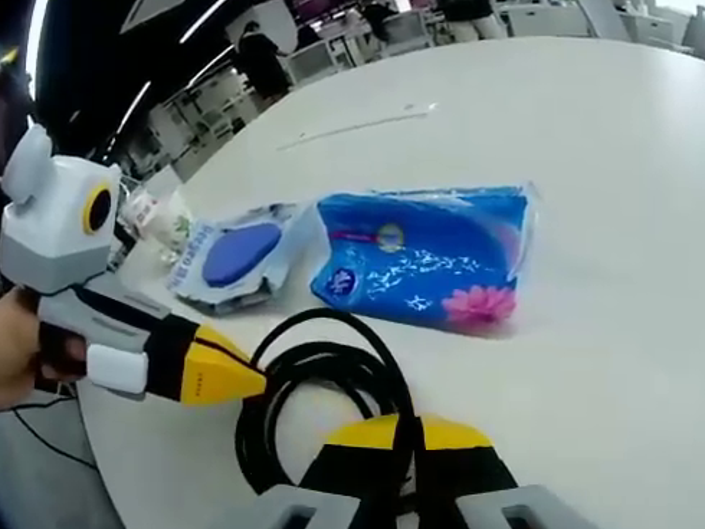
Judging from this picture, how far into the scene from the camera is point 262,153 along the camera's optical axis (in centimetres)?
54.9

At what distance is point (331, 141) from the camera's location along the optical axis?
1.345 feet

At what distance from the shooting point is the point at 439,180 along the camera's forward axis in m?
0.237

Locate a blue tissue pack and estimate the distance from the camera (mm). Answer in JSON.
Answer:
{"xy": [429, 259], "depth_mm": 174}

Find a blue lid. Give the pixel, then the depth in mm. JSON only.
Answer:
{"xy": [242, 258], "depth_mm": 271}

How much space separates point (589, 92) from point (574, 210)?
257 millimetres

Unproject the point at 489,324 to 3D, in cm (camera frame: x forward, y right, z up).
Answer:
(13.9, 6.8, -3.0)

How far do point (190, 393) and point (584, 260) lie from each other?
22.2cm

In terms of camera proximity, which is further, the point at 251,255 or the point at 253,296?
the point at 251,255

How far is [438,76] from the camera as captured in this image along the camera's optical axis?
1.511 ft

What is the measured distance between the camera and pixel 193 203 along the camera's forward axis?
571 millimetres

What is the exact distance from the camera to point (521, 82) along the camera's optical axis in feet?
1.081

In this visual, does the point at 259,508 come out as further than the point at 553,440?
No

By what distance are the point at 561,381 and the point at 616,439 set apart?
39mm

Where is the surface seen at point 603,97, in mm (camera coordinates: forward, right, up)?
(236, 295, 221)

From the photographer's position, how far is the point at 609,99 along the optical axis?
0.227m

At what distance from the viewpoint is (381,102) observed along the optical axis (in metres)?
0.453

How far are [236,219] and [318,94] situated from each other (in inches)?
23.22

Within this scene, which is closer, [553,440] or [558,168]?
[553,440]

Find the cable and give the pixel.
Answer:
(310,374)
